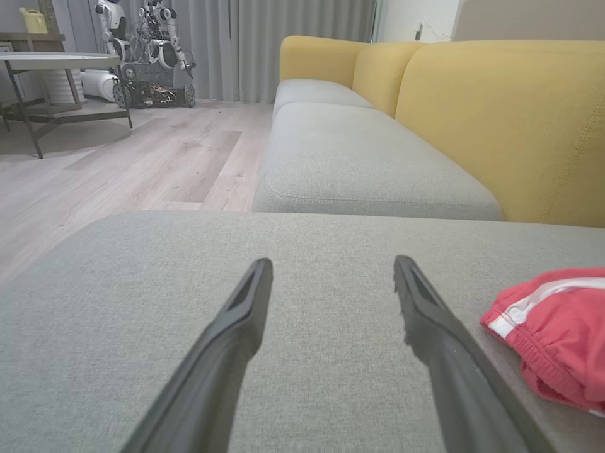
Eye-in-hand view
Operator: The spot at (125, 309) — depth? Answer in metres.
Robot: 0.29 m
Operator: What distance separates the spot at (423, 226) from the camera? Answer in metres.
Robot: 0.45 m
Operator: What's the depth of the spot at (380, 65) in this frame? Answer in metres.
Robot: 1.83 m
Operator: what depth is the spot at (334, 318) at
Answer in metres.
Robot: 0.28 m
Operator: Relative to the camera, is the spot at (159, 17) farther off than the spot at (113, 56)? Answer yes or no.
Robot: yes
